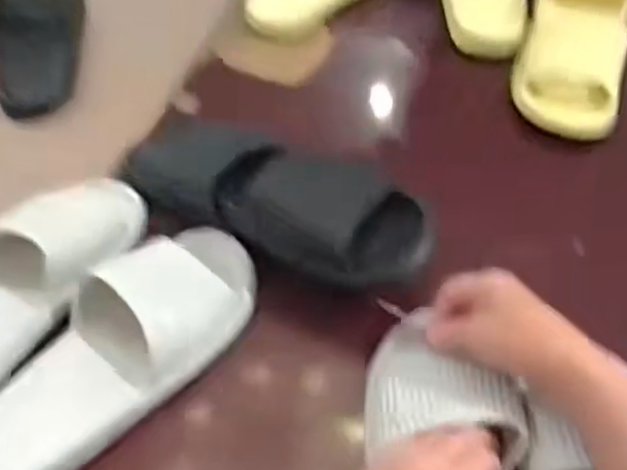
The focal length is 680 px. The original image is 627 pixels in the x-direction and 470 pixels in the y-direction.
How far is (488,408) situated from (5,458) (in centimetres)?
36.0

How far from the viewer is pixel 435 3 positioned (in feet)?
2.927

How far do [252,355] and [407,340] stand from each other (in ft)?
0.492

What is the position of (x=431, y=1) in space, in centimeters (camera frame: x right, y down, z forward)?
(15.1, -29.0, 89.9)

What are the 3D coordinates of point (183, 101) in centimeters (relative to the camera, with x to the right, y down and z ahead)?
(-14.5, -14.5, 78.5)

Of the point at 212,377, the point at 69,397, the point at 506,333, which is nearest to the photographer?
the point at 506,333

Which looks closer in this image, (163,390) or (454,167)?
(163,390)

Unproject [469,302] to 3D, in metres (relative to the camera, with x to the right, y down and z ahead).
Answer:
(0.110, 0.050, 0.473)

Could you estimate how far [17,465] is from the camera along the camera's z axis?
50.0 centimetres

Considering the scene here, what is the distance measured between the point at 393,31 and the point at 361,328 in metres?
0.438

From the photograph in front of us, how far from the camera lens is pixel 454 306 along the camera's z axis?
483mm

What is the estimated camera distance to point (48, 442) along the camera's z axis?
509 millimetres

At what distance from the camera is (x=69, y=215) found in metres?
0.582

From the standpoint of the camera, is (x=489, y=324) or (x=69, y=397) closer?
(x=489, y=324)

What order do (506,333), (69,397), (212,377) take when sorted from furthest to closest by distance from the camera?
(212,377), (69,397), (506,333)

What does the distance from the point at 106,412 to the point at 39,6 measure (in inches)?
23.15

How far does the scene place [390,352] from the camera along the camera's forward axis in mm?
523

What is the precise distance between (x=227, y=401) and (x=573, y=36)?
19.74 inches

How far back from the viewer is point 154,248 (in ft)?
1.879

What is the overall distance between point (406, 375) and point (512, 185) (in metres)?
0.203

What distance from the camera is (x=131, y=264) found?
0.551 metres

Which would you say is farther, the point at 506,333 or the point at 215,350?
the point at 215,350

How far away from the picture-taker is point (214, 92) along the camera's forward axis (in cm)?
79.9
